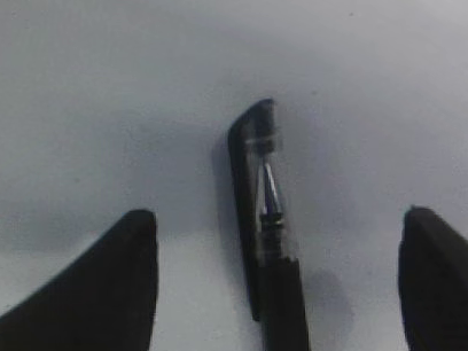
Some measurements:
fingertips to the pen at <254, 142> along approach axis (centimetres):
1.9
tool-frame planar TCP move to the pen at <254, 142> (centimetres; positive means left and down):
[+0.6, -1.7]
